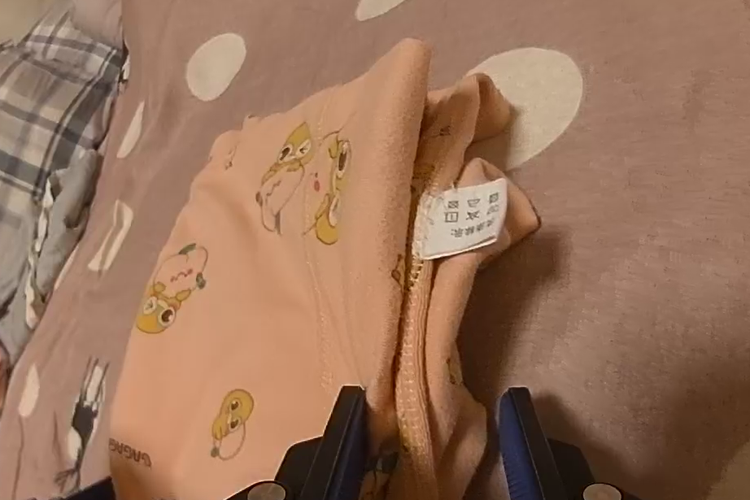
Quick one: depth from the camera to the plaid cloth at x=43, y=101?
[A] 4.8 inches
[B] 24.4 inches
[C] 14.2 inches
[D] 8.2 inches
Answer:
[B] 24.4 inches
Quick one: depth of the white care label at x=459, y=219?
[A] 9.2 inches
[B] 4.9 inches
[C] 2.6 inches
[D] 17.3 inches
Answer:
[B] 4.9 inches
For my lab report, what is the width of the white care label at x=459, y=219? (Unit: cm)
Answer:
2.2 centimetres
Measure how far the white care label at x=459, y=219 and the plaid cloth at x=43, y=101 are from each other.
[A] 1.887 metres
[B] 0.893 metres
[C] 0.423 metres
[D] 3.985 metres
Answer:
[B] 0.893 metres
